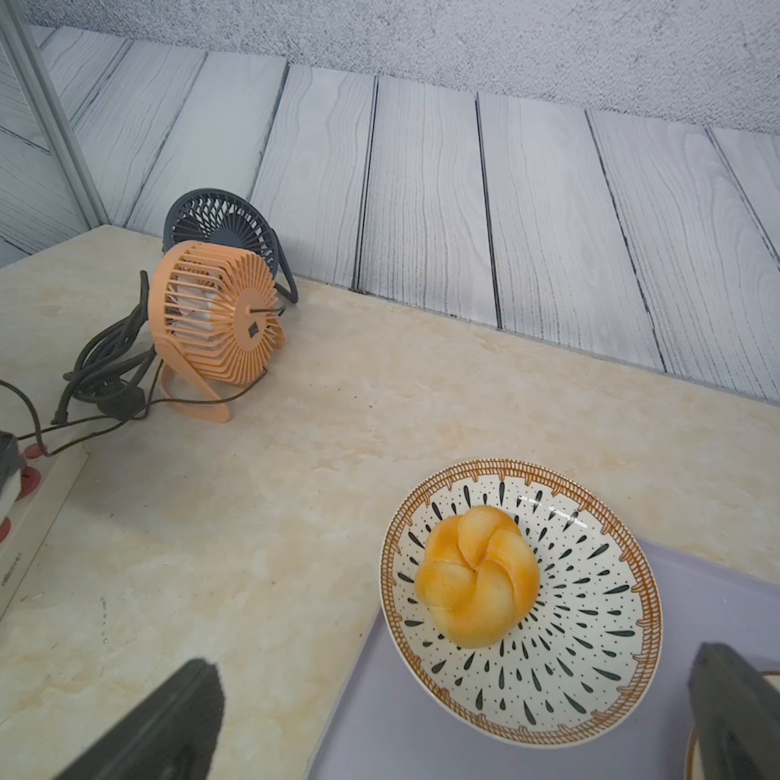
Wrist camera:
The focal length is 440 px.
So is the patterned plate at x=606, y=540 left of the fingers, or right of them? Going by the photo, right.
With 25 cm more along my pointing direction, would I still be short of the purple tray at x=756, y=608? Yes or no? no
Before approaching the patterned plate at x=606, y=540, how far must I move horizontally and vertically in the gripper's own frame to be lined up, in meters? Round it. Move the gripper 0.13 m right and 0.15 m down.
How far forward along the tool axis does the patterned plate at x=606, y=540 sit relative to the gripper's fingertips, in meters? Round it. Roughly 0.20 m.
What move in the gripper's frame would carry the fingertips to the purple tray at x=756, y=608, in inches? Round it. Measured from the fingertips in the end effector's frame, the purple tray at x=756, y=608 lies 10 in right, 8 in down and 7 in forward.
